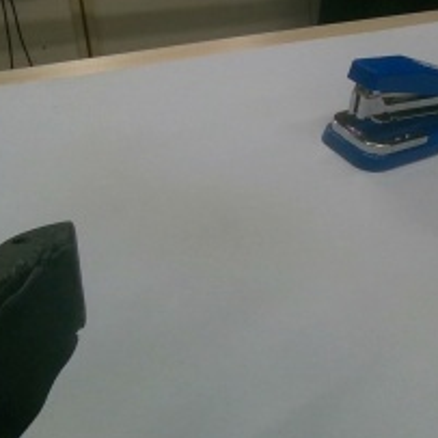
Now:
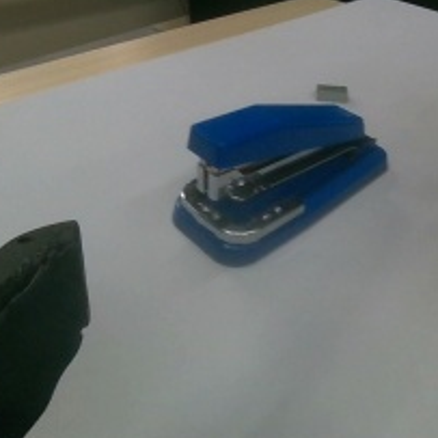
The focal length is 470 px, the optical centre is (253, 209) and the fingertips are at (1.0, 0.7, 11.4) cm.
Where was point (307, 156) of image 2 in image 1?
[435, 105]
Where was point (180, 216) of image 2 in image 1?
[328, 135]
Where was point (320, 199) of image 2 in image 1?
out of view
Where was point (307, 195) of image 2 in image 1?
[432, 131]
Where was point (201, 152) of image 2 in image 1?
[358, 78]
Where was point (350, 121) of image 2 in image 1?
out of view
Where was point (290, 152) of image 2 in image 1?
[425, 94]
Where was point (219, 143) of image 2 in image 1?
[373, 71]
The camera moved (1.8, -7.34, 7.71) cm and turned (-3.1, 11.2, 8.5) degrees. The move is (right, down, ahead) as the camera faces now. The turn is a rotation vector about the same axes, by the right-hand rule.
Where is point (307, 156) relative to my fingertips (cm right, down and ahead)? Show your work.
In image 1: (435, 105)
Lens distortion: small
Corrected for the turn = (435, 105) rotated by (3.1, -11.2, -8.5) degrees = (320, 66)
Parallax in y = 66 − 156 = -90 px
Pixels from centre = 66 − 209 = -143 px
Depth = (focal length × move down − pixels from centre × move ahead) ÷ parallax = (470 × (-7.34) − (-143) × 7.71) ÷ (-90) = (-3449.8 − (-1102.53)) ÷ (-90) = -2347.27 ÷ (-90) = 26.1 cm
Right of the camera = (x − centre x) × depth ÷ focal length = (307 − 253) × 26.1 ÷ 470 = 3.0 cm
Down from the camera = (y − centre y) × depth ÷ focal length = (156 − 209) × 26.1 ÷ 470 = -2.9 cm
From the fingertips = (right, down, depth) − fingertips = (3.0, -2.9, 26.1) − (1.0, 0.7, 11.4) = (2.0, -3.6, 14.7) cm
Between the fingers? no
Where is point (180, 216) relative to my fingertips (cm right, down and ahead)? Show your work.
In image 1: (328, 135)
Lens distortion: small
Corrected for the turn = (328, 135) rotated by (3.1, -11.2, -8.5) degrees = (222, 106)
Parallax in y = 106 − 216 = -110 px
Pixels from centre = 106 − 209 = -103 px
Depth = (focal length × move down − pixels from centre × move ahead) ÷ parallax = (470 × (-7.34) − (-103) × 7.71) ÷ (-110) = (-3449.8 − (-794.13)) ÷ (-110) = -2655.67 ÷ (-110) = 24.1 cm
Right of the camera = (x − centre x) × depth ÷ focal length = (180 − 253) × 24.1 ÷ 470 = -3.7 cm
Down from the camera = (y − centre y) × depth ÷ focal length = (216 − 209) × 24.1 ÷ 470 = 0.4 cm
From the fingertips = (right, down, depth) − fingertips = (-3.7, 0.4, 24.1) − (1.0, 0.7, 11.4) = (-4.7, -0.3, 12.7) cm
Between the fingers? no
